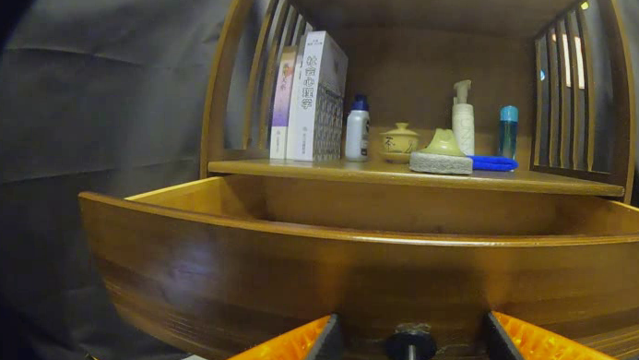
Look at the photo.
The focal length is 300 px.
between pixel (567,165) and pixel (556,313) which is further from camera
Answer in JSON.
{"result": "pixel (567,165)"}
Which object, pixel (352,18) or pixel (560,281), has more distance to the camera? Answer in JSON.
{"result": "pixel (352,18)"}
Which sits closer to the camera, pixel (467,287) or pixel (162,100), in this frame? Answer in JSON.
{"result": "pixel (467,287)"}
At what distance from the camera does pixel (417,222) appear? I need it in centimeters. Answer in JSON.
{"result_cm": 42.5}
How far from pixel (567,165) is pixel (556,313)? I need it in centimeters. Answer in JSON.
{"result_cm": 41.6}
